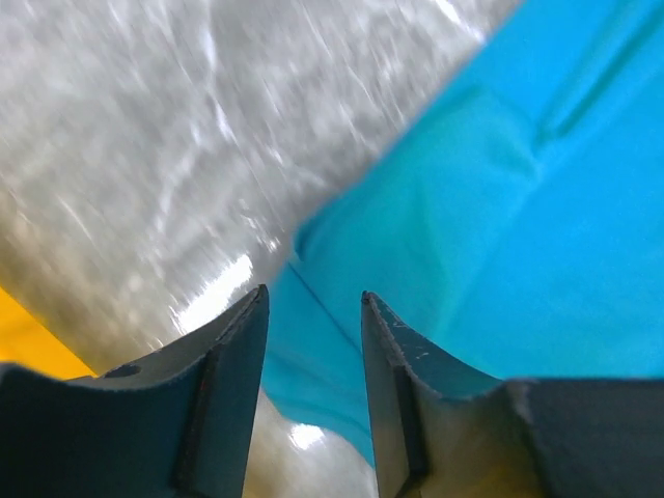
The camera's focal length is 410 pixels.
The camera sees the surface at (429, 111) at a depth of 23.4 centimetres.
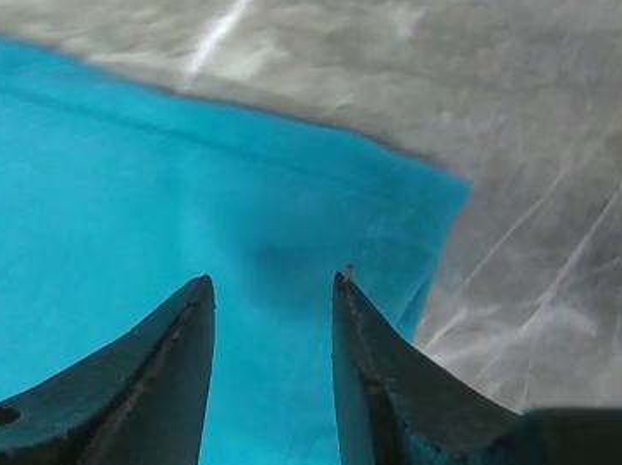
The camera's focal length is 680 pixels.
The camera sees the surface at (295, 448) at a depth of 20.2 centimetres.
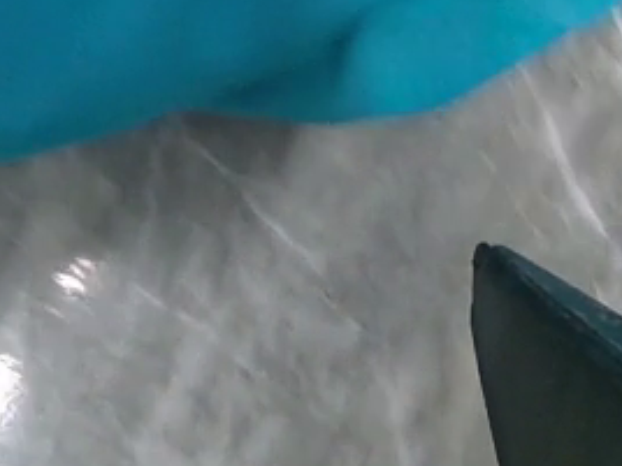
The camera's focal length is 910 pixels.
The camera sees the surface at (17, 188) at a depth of 18.3 centimetres.
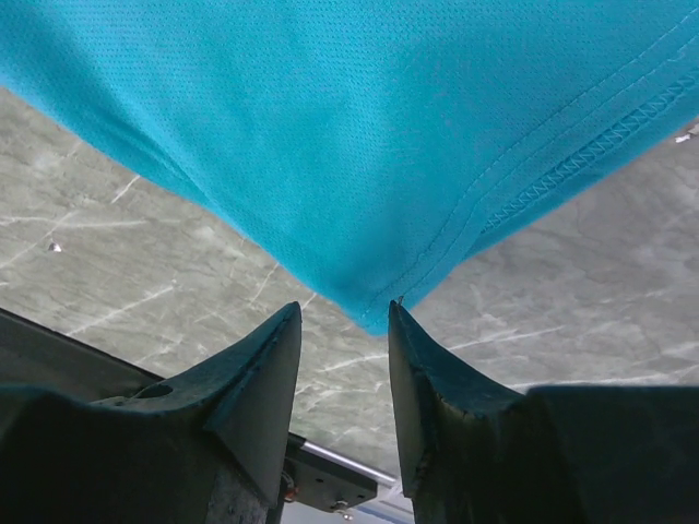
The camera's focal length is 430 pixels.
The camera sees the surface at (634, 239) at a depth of 16.8 centimetres.
